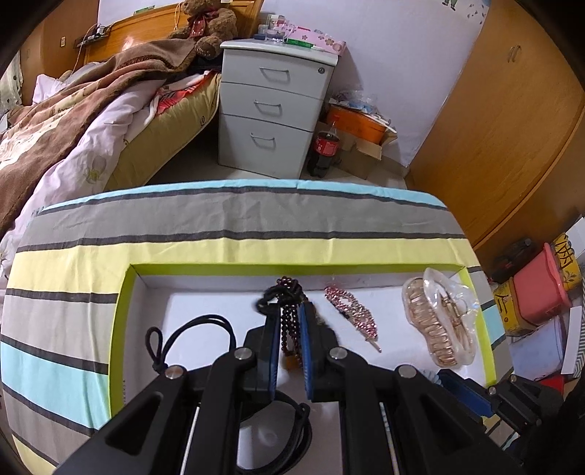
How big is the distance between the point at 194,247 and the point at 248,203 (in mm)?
64

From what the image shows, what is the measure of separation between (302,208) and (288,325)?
0.392 ft

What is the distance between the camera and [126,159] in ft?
1.393

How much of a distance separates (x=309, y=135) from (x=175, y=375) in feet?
2.870

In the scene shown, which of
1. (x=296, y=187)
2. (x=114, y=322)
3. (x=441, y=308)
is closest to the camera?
(x=114, y=322)

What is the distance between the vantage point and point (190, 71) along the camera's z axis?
0.598m

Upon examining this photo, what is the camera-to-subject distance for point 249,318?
0.464 ft

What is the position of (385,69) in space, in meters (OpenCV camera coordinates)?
(0.487, -0.926, 0.781)

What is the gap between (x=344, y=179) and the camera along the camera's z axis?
1.075 metres

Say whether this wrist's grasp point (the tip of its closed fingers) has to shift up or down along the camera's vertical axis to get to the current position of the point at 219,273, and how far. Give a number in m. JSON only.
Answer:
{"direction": "up", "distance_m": 0.022}

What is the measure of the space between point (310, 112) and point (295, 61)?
0.676 ft

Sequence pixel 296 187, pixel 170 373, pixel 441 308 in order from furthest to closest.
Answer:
pixel 296 187, pixel 441 308, pixel 170 373

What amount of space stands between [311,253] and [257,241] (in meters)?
0.044

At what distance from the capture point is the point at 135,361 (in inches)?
4.00

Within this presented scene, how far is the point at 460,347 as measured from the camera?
12.0cm

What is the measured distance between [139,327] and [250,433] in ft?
0.311

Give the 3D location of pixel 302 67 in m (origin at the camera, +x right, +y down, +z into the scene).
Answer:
(0.044, -0.604, 0.556)

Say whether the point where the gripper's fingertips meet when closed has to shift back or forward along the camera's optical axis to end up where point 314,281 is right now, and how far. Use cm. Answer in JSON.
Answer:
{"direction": "forward", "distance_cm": 2.1}

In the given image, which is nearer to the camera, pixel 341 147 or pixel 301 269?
pixel 301 269

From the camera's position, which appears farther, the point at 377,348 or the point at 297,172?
the point at 297,172

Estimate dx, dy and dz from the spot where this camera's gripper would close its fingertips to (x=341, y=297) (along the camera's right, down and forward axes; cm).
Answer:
(3.8, -0.1, 2.8)

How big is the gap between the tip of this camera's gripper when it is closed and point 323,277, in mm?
35

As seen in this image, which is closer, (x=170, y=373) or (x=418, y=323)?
(x=170, y=373)

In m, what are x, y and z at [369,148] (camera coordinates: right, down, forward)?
(0.378, -0.490, 0.938)

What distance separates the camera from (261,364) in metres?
0.076

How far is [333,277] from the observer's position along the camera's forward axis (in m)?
0.152

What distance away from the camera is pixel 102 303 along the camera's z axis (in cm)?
12.0
